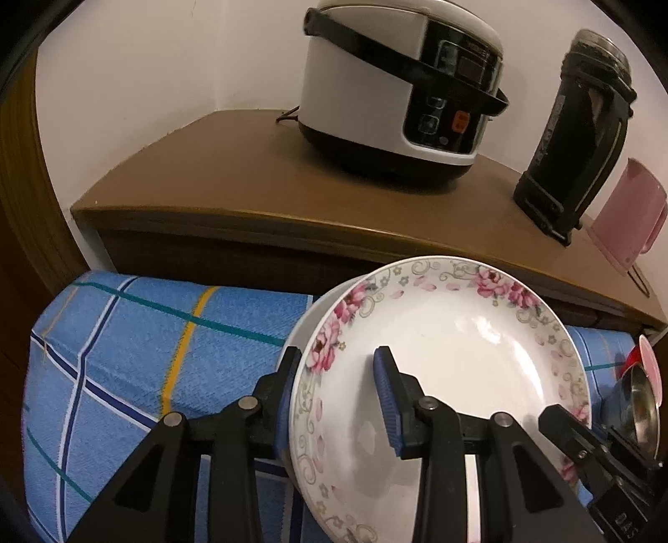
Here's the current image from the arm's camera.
> Give me the range from the camera to pixel (x=284, y=188). [cm] Roughly is fine. Leave out the unit.
20
> Which one is farther, camera-wise: pixel (x=456, y=440) or pixel (x=492, y=368)?
pixel (x=492, y=368)
> What distance is pixel (x=127, y=363) from the camera at? [cm] Roughly is fine. Leave out the unit.
12
> Checking: how far is pixel (x=492, y=368) from pixel (x=284, y=188)? [cm] Roughly is fine. Leave out the unit.
20
> Which sits in front relative to the camera, pixel (x=197, y=90) or pixel (x=185, y=442)?
pixel (x=185, y=442)
